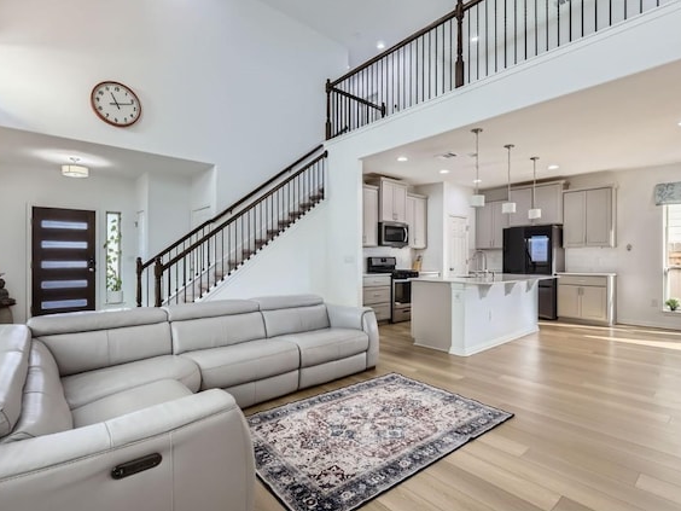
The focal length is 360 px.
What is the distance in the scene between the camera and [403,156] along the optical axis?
5.33 metres

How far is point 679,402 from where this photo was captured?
3.04m

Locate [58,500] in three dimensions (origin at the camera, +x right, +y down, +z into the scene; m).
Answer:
(-0.81, 0.71, 1.03)

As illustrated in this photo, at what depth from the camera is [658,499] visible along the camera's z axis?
185cm

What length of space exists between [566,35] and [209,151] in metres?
6.21

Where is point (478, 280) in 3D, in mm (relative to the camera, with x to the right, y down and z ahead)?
(1762, 324, 4617)

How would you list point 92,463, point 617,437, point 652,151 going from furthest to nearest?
point 652,151 > point 617,437 > point 92,463

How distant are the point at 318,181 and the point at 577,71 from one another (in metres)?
4.13

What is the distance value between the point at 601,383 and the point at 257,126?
601 cm

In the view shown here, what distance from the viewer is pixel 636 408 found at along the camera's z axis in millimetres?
2924

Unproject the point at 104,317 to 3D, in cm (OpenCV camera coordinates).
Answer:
(-182, 48, 276)

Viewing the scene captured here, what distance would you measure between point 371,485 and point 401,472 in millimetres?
212

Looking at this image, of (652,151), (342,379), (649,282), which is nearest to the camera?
(342,379)

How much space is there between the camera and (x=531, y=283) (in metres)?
5.86

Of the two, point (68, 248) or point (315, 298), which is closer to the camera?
point (315, 298)

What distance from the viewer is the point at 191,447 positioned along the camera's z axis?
1265mm

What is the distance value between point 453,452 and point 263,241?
4.26 m

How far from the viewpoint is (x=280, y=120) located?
6609 mm

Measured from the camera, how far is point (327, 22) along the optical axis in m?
6.95

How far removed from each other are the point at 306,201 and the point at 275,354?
3885 millimetres

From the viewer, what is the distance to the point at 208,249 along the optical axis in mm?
5405

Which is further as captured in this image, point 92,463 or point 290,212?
point 290,212
